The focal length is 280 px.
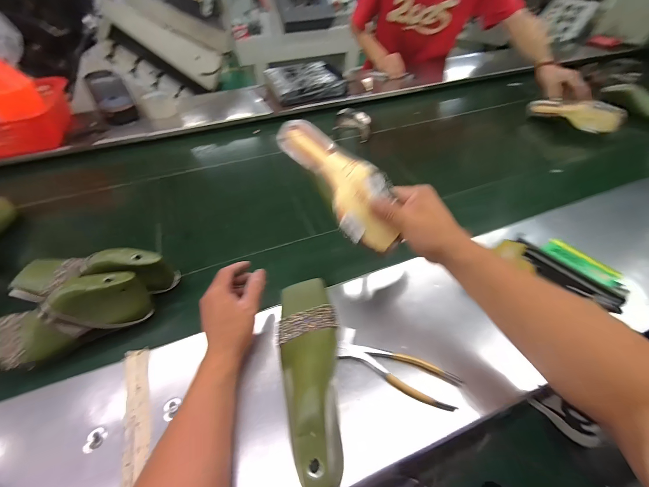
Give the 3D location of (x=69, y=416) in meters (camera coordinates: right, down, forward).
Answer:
(-0.369, 0.251, 0.405)

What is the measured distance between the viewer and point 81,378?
431 millimetres

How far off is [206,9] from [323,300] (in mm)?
1358

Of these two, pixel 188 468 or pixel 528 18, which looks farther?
pixel 528 18

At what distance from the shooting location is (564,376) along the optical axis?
28.7cm

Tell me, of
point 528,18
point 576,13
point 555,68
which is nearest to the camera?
point 555,68

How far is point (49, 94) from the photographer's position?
30.43 inches

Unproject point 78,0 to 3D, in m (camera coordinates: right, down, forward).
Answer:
(-0.893, -0.882, 1.014)

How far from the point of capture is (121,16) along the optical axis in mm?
1025

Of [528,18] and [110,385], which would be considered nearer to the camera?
[110,385]

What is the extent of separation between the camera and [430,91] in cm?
128.2

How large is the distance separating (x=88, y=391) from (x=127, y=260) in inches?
8.09

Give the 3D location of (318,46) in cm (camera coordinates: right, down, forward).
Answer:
(-3.6, -124.4, 176.7)

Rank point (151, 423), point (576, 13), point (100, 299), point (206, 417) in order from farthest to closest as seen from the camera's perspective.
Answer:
point (576, 13), point (100, 299), point (151, 423), point (206, 417)

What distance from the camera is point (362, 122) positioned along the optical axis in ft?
2.759

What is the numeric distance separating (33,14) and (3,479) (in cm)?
136.2

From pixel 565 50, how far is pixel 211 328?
247.7cm

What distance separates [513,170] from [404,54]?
0.741 metres

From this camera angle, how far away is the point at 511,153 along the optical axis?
1.125 m

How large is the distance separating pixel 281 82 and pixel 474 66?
4.522 feet

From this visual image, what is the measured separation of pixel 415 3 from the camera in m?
1.114

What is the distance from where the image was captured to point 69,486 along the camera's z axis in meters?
0.363

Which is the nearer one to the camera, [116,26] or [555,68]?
[555,68]
